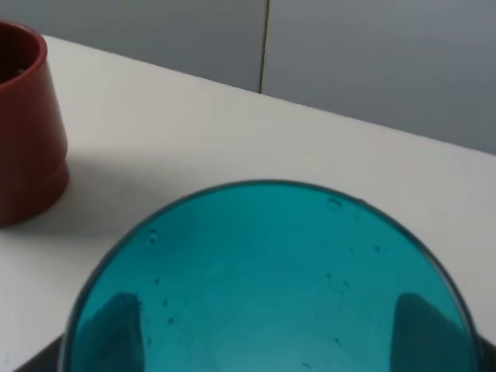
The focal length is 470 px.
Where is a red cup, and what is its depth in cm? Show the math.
Location: (33, 139)
Endpoints: (34, 31), (34, 215)
Size in the image = 215 - 31 = 184 px
True size ≈ 9.9 cm
Distance from the camera = focal length · true size / size in the image = 470 · 9.9 / 184 = 25.3 cm
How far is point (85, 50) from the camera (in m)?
0.40
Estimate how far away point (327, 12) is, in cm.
44.3
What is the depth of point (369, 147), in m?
0.34
